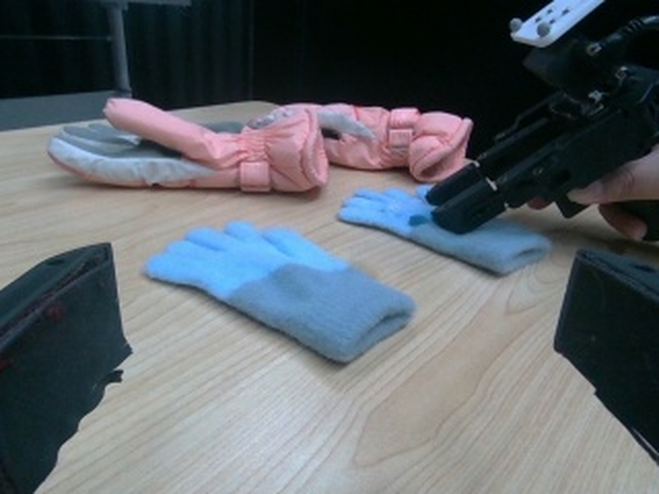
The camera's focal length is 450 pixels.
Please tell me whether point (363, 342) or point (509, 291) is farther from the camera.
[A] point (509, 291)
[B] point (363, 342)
[A]
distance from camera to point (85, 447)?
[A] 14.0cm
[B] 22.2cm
[A]
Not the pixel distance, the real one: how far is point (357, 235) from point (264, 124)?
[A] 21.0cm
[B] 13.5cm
[B]
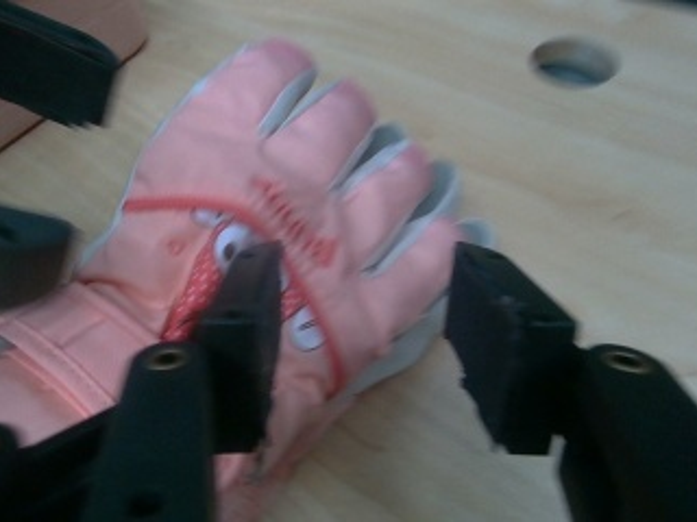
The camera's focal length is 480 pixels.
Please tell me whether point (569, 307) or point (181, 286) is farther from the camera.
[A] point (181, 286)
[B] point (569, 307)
[B]
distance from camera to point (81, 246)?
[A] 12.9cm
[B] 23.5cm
[B]
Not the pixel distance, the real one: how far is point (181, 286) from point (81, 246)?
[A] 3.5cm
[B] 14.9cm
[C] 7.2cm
[B]
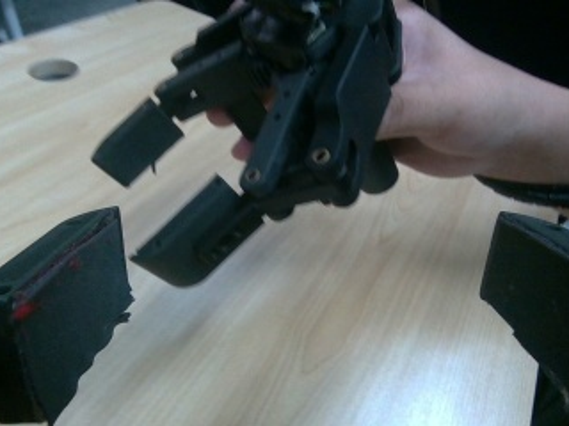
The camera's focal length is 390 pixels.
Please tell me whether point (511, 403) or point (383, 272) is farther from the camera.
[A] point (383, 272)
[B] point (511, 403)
[A]
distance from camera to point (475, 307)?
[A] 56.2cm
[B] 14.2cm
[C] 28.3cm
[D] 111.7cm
[C]
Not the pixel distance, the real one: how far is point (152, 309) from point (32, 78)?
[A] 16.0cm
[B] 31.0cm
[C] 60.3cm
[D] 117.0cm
[B]
